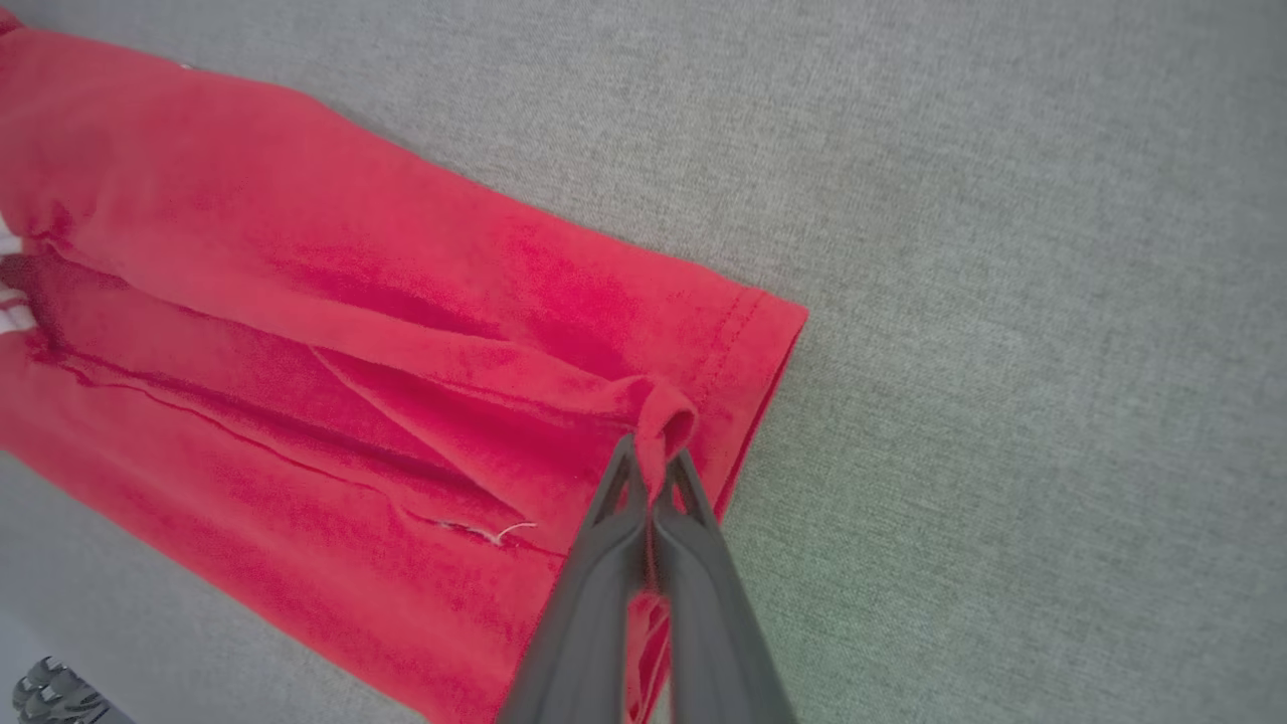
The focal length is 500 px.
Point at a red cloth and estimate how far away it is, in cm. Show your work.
Position in the image: (303, 303)
Edges: (222, 589), (408, 151)
Apparent span = √((408 - 222)² + (589 - 151)²) = 476 px
True span ≈ 15.4 cm
Distance = focal length · true span / apparent span = 500 · 15.4 / 476 = 16.2 cm
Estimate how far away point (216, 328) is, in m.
0.166
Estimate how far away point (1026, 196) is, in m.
0.135
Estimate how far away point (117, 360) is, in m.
0.172
